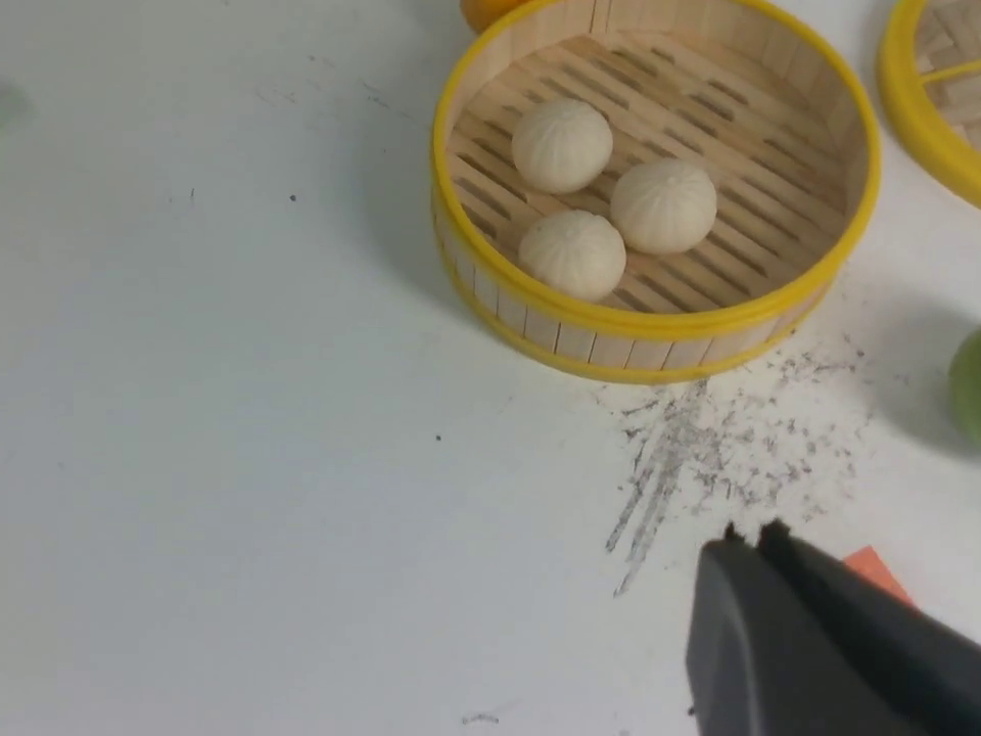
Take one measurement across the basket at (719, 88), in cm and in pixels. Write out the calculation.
Real span ≈ 21.1 cm
Edge pixels: (433, 191), (876, 191)
Span in the image = 876 - 433 = 443 px
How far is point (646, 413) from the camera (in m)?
0.479
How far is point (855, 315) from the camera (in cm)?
48.8
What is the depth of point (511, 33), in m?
0.512
